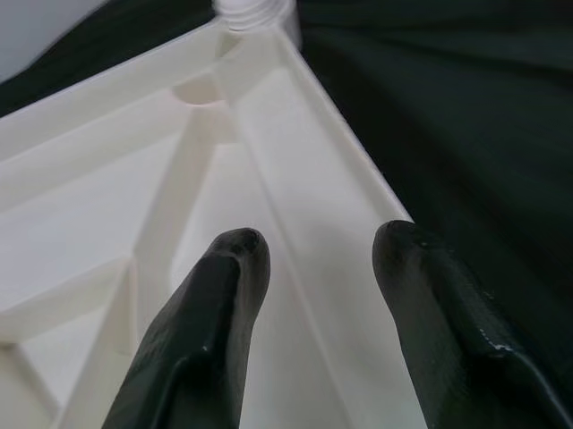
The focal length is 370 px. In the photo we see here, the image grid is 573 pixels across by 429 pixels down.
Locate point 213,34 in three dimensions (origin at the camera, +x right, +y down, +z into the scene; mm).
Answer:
(-46, -109, 217)

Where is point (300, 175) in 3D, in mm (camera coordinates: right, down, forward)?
(5, -19, 174)

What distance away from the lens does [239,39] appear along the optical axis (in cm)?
22.1

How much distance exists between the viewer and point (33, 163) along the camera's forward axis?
214 mm

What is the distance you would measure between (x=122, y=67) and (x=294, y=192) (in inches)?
5.14

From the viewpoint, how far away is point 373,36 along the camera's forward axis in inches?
9.57

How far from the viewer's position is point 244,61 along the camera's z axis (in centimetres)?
22.1

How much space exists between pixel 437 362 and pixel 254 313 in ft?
0.145

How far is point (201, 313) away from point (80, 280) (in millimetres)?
137

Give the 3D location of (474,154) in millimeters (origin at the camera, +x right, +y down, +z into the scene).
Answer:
(90, -29, 176)

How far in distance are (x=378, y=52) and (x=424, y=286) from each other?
203 millimetres

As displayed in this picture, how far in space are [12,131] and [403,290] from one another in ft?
0.770

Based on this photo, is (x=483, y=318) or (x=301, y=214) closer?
(x=483, y=318)

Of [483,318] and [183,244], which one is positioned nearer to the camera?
[483,318]

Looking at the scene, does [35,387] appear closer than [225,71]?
Yes

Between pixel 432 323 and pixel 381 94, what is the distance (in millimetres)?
171

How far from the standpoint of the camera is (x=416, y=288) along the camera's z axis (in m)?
0.075

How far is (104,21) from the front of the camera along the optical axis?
0.332 metres

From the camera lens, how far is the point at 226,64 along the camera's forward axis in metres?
0.219

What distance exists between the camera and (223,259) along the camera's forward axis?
0.244ft

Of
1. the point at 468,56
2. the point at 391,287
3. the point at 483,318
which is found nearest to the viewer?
the point at 483,318

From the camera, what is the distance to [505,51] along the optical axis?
207mm

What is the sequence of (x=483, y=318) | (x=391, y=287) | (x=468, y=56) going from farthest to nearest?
1. (x=468, y=56)
2. (x=391, y=287)
3. (x=483, y=318)
